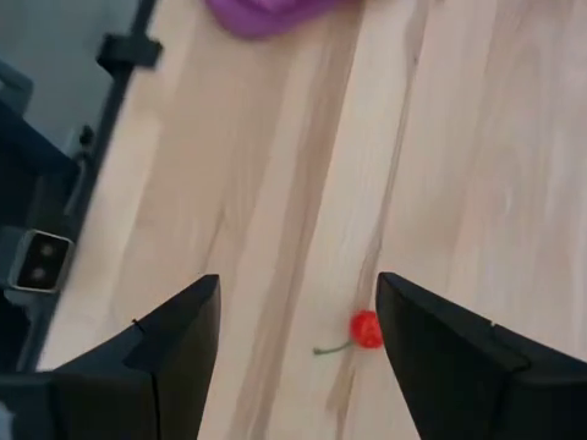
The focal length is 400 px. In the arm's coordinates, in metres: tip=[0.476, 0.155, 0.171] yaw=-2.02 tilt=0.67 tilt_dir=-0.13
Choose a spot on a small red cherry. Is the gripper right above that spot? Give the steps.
Small red cherry: pixel (365, 324)
Going straight down, the gripper lands at: (336, 315)
Error right in the image ≈ 0.019 m
Error up in the image ≈ -0.007 m
Image right, in the arm's axes = (cos(yaw), sin(yaw)) = (cos(-2.02), sin(-2.02)) = (-0.434, -0.901)
Image up, in the arm's axes = (-sin(yaw), cos(yaw)) = (0.901, -0.434)
Move = error right × image right + error up × image up = 0.019 × (-0.434, -0.901) + (-0.007) × (0.901, -0.434) = (-0.015, -0.014) m
New position = tip + move = (0.476, 0.155) + (-0.015, -0.014) = (0.461, 0.141) m
Length of the move = √((-0.015)² + (-0.014)²) = 0.021 m
Lined up (within 0.02 m)? 0.021 ≥ 0.02, so no
